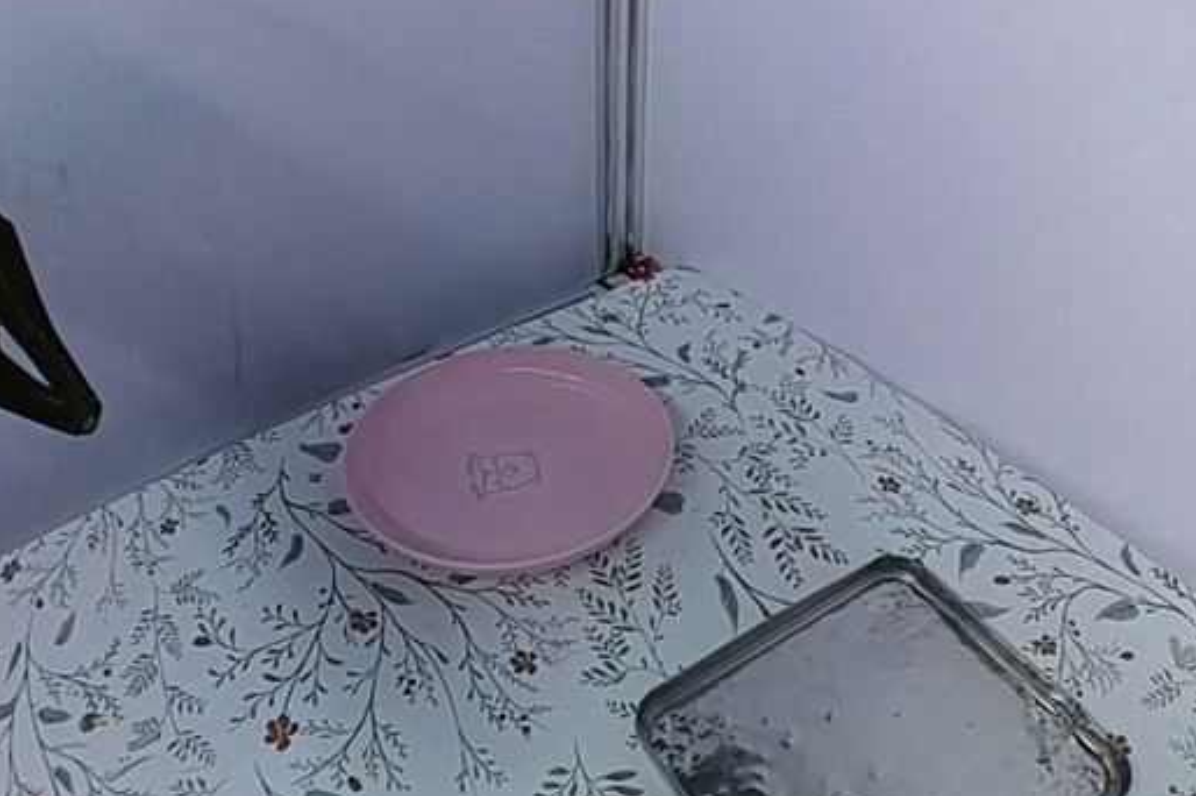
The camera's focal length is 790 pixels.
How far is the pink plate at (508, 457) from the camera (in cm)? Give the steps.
Real span ≈ 19.5 cm
Edge pixels: (345, 460), (671, 460)
Span in the image = 671 - 345 = 326 px
Depth = focal length * real span / span in the image = 790 * 19.5 / 326 = 47.3 cm
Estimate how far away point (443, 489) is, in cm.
46.2
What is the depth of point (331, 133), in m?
0.50
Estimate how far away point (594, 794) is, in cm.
32.5
